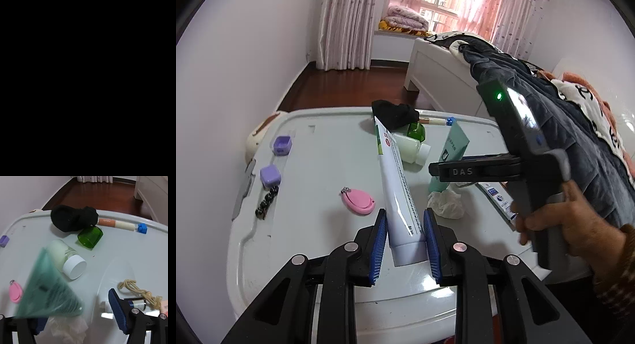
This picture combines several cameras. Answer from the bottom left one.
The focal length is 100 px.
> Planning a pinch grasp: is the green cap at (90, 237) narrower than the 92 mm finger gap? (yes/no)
yes
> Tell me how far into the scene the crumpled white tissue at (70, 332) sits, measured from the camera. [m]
0.129 m
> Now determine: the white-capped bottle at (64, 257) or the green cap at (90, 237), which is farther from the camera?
the green cap
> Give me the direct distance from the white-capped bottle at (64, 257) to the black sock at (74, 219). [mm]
82 mm
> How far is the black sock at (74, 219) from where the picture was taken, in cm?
18.1 cm
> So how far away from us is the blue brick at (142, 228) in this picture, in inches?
7.6 in
